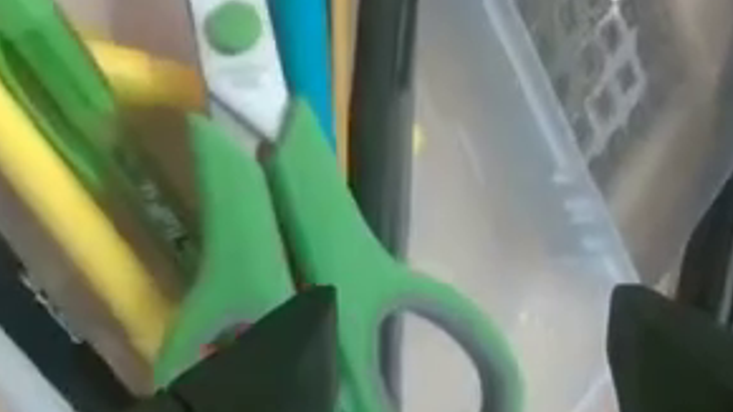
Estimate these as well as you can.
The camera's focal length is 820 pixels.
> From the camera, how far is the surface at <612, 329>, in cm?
10.6
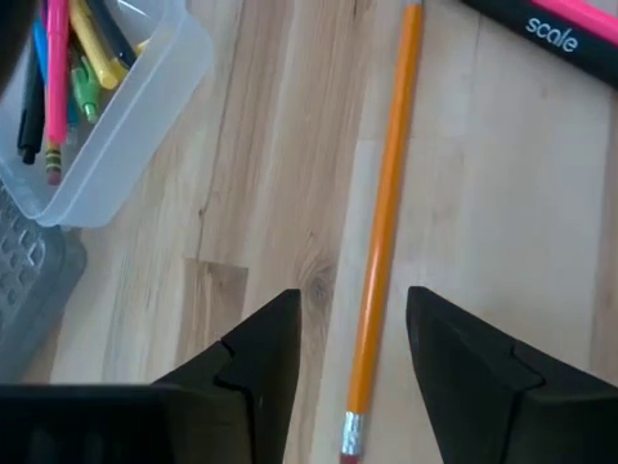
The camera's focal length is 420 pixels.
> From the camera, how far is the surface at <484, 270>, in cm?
14.1
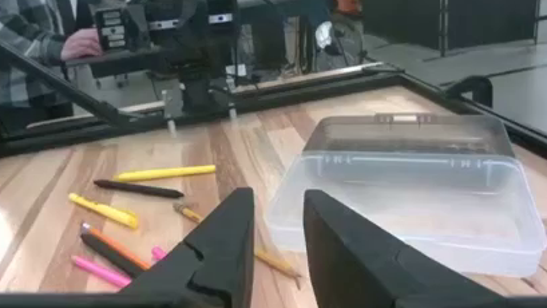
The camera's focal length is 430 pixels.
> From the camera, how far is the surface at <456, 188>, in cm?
44.8
